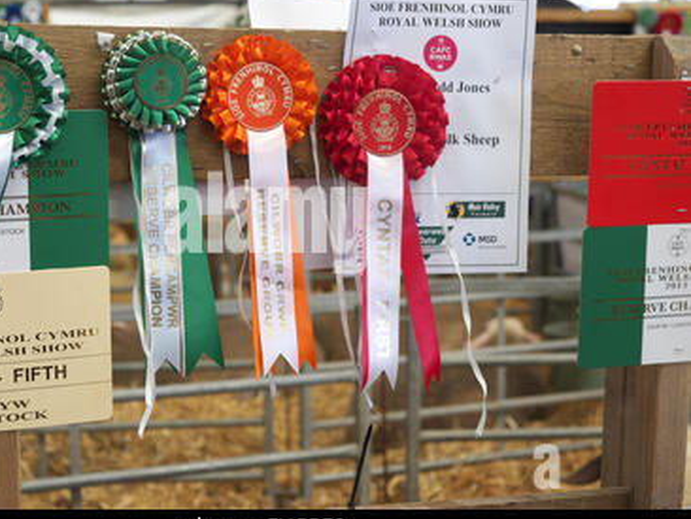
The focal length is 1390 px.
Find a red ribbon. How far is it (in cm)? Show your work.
Position in the image: (414, 168)
Edge pixels: (372, 59), (425, 384)
Apparent size = √((425 − 372)² + (384 − 59)²) = 329 px
True size ≈ 34.3 cm
Distance from the camera = focal length × true size ÷ apparent size = 1390 × 34.3 ÷ 329 = 144.9 cm
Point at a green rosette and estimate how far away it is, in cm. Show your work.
Position in the image: (148, 108)
Edge pixels: (144, 33), (201, 357)
Apparent size = √((201 − 144)² + (357 − 33)²) = 329 px
True size ≈ 32.8 cm
Distance from the camera = focal length × true size ÷ apparent size = 1390 × 32.8 ÷ 329 = 138.6 cm
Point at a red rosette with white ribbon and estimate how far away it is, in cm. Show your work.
Position in the image: (384, 161)
Edge pixels: (376, 55), (395, 380)
Apparent size = √((395 − 376)² + (380 − 55)²) = 326 px
True size ≈ 34.0 cm
Distance from the camera = focal length × true size ÷ apparent size = 1390 × 34.0 ÷ 326 = 145.0 cm
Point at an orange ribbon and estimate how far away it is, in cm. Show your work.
Position in the image: (240, 138)
Edge pixels: (252, 36), (301, 365)
Apparent size = √((301 − 252)² + (365 − 36)²) = 333 px
True size ≈ 33.8 cm
Distance from the camera = focal length × true size ÷ apparent size = 1390 × 33.8 ÷ 333 = 141.1 cm
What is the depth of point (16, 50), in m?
1.319
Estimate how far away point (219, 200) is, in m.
1.463
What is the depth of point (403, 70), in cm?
144.8
